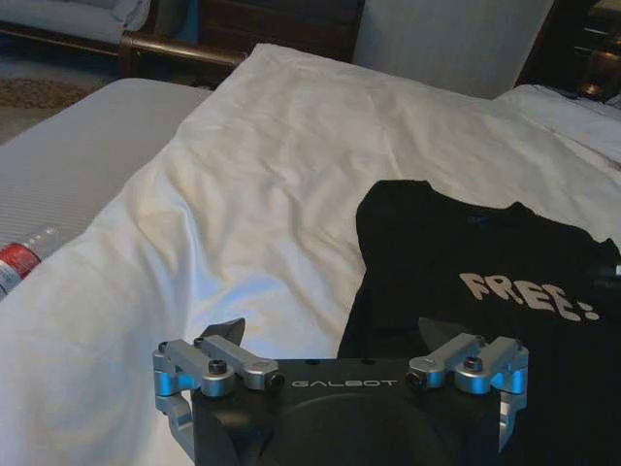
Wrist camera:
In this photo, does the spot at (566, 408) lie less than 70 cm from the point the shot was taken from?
yes
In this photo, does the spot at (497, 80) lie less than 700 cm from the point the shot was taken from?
yes
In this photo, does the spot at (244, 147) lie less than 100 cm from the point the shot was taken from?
yes
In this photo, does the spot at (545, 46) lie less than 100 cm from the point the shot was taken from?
no
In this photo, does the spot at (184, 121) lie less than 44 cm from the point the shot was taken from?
no
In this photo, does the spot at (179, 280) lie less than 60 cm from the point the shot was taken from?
yes
